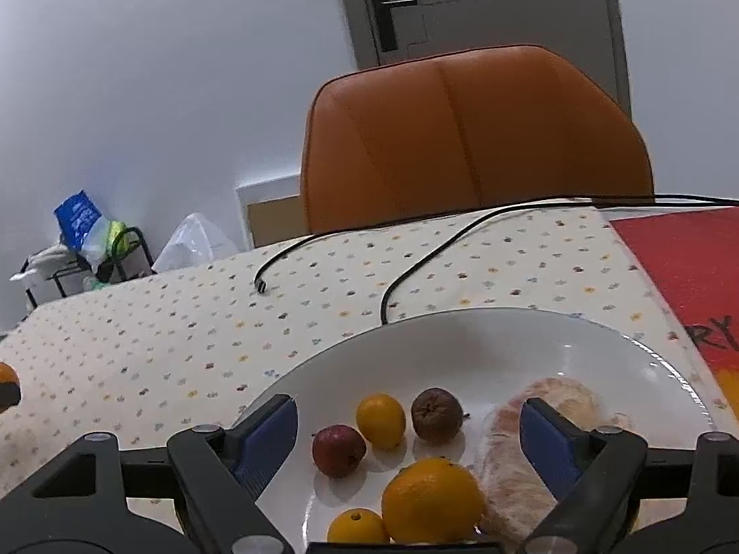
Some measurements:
the white plate near (x=498, y=342) distance to camera:
25.5 centimetres.
the brown fruit near (x=436, y=413) width estimate:
2.4 centimetres.
closer: the dark red fruit near (x=337, y=449) or the orange chair near (x=472, y=138):
The dark red fruit.
the brown fruit near (x=436, y=413) camera distance:
22.2 centimetres.
